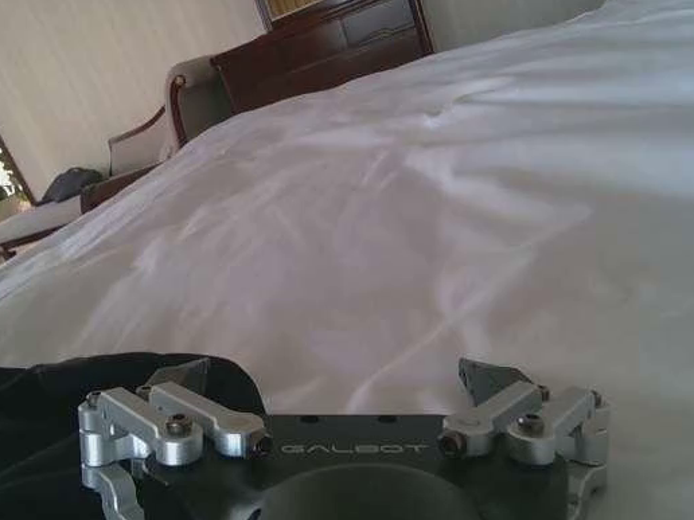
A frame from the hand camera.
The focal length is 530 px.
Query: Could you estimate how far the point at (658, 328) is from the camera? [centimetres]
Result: 20.1 centimetres
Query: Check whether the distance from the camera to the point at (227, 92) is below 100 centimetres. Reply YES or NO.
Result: NO
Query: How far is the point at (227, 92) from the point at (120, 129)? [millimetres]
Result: 1171 millimetres
